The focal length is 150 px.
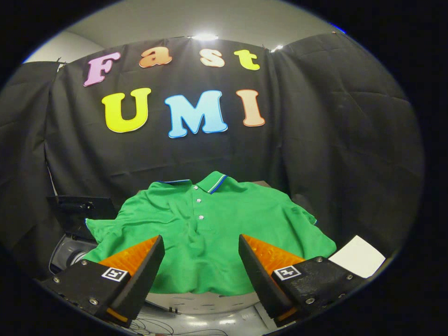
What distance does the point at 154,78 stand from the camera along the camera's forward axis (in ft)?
2.426

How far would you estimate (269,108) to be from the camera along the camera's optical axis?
38.28 inches

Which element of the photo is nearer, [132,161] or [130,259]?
[130,259]

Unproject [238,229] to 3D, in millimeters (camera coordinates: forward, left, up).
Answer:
(226, -25, -112)

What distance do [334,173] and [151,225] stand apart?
0.948 metres

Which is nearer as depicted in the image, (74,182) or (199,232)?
(199,232)

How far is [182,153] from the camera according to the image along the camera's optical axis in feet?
2.871

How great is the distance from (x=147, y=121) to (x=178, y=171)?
0.406 m

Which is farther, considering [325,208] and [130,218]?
[325,208]

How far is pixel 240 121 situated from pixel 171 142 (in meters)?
0.456

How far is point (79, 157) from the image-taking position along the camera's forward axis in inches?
23.98

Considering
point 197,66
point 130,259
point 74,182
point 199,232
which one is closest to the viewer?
point 130,259

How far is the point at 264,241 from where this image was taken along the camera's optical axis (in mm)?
195

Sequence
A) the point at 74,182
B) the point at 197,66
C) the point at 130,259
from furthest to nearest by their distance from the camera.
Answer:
the point at 197,66 → the point at 74,182 → the point at 130,259

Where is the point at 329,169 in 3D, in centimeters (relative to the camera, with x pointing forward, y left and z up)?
(76.5, -64.6, -0.2)

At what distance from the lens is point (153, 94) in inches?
30.10

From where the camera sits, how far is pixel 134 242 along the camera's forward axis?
17.6 cm

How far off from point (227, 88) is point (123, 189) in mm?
996

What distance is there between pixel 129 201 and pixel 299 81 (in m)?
1.223

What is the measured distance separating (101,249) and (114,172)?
782 mm

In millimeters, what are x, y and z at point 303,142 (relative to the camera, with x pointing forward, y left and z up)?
(887, -521, 187)

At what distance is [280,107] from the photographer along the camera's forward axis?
38.43 inches

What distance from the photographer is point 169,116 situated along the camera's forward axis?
32.44 inches
